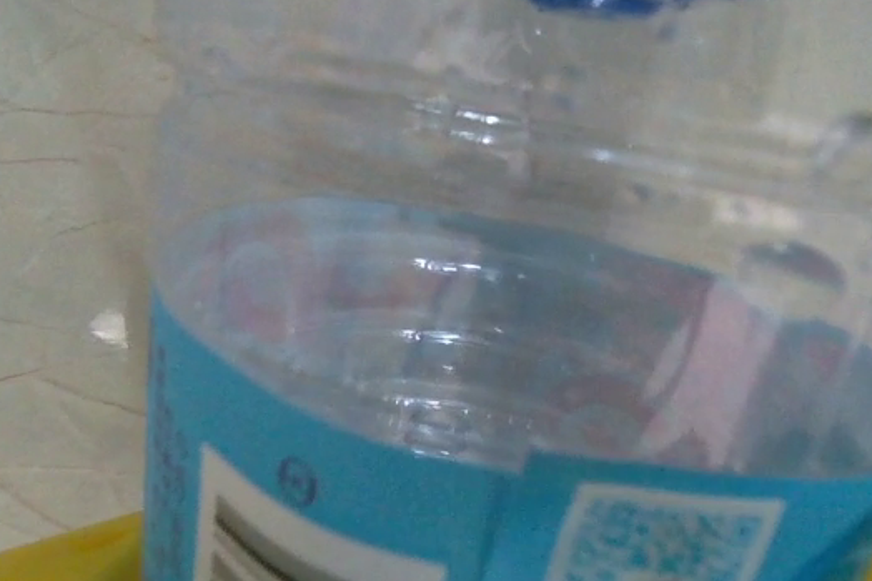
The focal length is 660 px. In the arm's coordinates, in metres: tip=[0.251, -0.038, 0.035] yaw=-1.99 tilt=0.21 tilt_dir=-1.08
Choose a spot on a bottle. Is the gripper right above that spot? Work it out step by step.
Bottle: pixel (538, 393)
Spot straight below the gripper: (432, 462)
Offset right in the image: about 0.017 m
Offset up in the image: about 0.013 m
Image right, in the arm's axes = (cos(yaw), sin(yaw)) = (cos(-1.99), sin(-1.99)) = (-0.407, -0.913)
Image up, in the arm's axes = (-sin(yaw), cos(yaw)) = (0.913, -0.407)
Move = offset right * image right + offset up * image up = 0.017 * (-0.407, -0.913) + 0.013 * (0.913, -0.407) = (0.005, -0.021) m
New position = tip + move = (0.251, -0.038) + (0.005, -0.021) = (0.256, -0.059) m
Distance to move = sqrt(0.005^2 + (-0.021)^2) = 0.022 m
Lined up (within 0.02 m)? 0.022 >= 0.02, so no
